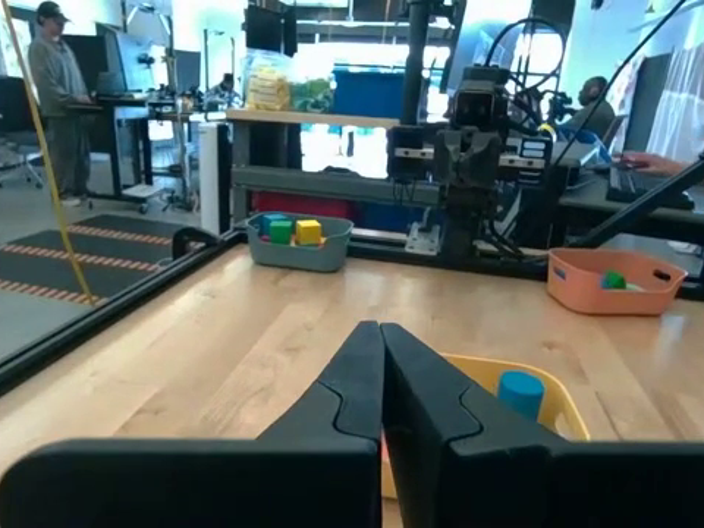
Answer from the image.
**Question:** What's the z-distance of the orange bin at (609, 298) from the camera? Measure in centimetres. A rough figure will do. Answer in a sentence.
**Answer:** The depth of the orange bin at (609, 298) is 60 cm.

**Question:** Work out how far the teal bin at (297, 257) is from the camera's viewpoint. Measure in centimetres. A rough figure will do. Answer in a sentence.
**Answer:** Seen from the camera, the teal bin at (297, 257) lies at a depth of 68 cm.

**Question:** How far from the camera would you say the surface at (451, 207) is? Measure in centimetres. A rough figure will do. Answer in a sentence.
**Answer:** The camera is separated from the surface at (451, 207) by 73 cm.

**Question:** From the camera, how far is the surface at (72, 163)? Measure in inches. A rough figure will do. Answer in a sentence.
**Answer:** The camera is separated from the surface at (72, 163) by 144 in.

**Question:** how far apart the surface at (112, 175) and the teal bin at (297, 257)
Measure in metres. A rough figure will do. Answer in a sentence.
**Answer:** The actual distance between the surface at (112, 175) and the teal bin at (297, 257) is close to 3.84 m.

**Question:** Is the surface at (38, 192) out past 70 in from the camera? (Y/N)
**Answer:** Y

